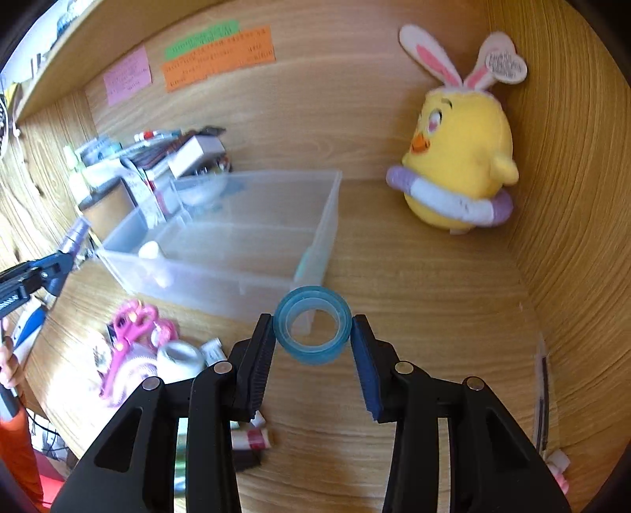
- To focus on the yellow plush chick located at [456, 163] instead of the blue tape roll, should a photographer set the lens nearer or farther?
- Farther
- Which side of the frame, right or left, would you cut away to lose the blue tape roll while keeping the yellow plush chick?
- Left
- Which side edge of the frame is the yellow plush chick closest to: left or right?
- Right
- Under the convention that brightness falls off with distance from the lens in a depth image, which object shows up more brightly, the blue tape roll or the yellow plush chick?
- The blue tape roll
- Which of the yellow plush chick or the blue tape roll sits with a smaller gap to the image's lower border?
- The blue tape roll
